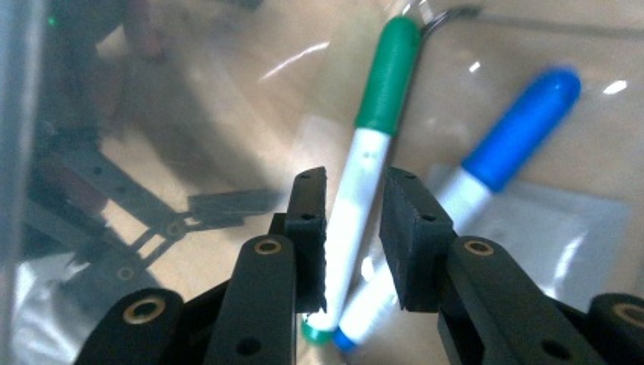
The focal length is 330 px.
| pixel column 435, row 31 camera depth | 138mm |
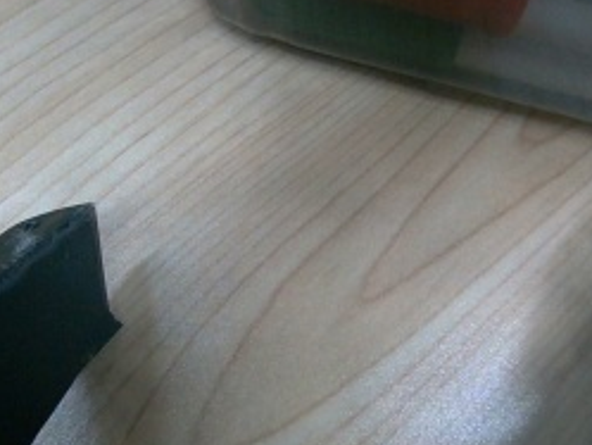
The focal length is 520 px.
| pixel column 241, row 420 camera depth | 92mm |
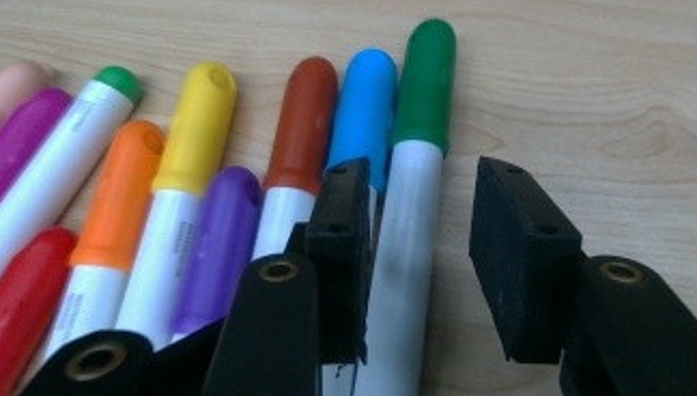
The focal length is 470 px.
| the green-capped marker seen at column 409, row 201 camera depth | 121mm |
